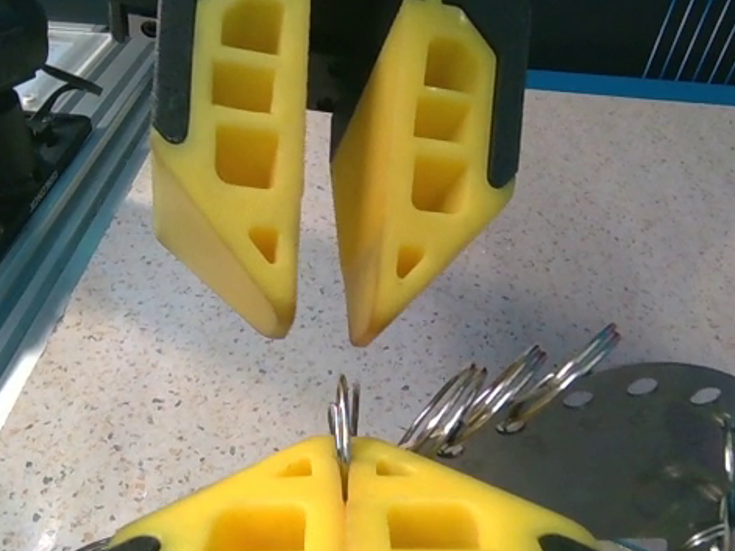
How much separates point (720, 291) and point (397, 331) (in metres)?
0.218

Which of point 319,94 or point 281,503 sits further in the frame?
point 319,94

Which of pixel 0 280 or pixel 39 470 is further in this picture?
pixel 0 280

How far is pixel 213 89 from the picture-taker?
0.333 feet

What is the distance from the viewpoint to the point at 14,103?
36.2cm

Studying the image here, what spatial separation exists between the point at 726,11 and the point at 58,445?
717 mm

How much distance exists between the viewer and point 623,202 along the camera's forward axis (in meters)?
0.470

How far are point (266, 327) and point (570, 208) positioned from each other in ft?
1.295

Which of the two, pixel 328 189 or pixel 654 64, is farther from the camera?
pixel 654 64

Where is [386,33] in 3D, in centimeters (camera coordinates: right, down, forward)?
(0.4, -4.9, 12.2)

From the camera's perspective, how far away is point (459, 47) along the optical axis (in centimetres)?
11.5

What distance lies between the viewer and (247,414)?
0.299m

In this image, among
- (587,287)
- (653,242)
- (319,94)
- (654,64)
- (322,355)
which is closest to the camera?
(319,94)

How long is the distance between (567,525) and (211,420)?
249mm

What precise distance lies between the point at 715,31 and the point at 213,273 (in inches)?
28.21

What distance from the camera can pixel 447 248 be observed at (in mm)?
112

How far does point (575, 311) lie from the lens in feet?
1.234

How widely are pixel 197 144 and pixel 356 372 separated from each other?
237 mm

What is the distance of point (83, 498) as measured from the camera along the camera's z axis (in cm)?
25.8

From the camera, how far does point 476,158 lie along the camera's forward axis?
114 mm

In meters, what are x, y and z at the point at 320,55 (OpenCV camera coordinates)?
(-0.012, -0.055, 0.151)

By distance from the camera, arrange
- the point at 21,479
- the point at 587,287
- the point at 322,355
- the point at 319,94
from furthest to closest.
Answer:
the point at 587,287 → the point at 322,355 → the point at 21,479 → the point at 319,94

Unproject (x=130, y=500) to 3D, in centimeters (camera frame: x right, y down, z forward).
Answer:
(-10.2, 9.6, 26.1)
